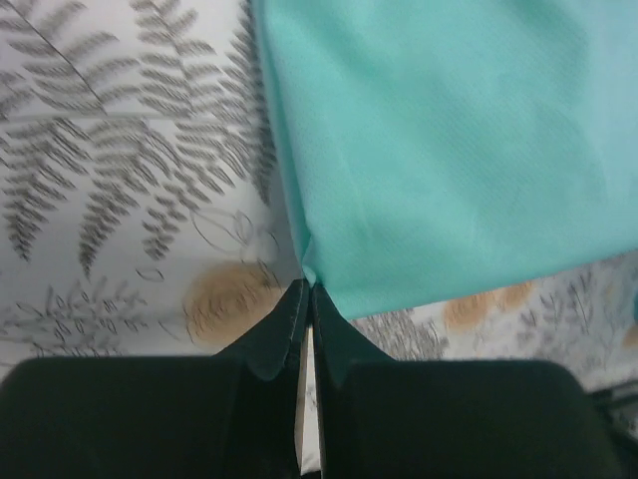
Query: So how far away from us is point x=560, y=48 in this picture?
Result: The estimated depth of point x=560, y=48 from the camera is 16.3 cm.
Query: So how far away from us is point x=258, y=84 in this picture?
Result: The estimated depth of point x=258, y=84 from the camera is 13.2 cm.
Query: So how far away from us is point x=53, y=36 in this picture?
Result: The estimated depth of point x=53, y=36 from the camera is 10.4 cm.
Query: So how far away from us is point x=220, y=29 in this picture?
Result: The estimated depth of point x=220, y=29 from the camera is 12.1 cm.
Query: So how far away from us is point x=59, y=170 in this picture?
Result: The estimated depth of point x=59, y=170 from the camera is 11.6 cm.
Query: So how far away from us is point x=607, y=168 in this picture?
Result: The estimated depth of point x=607, y=168 from the camera is 18.7 cm.
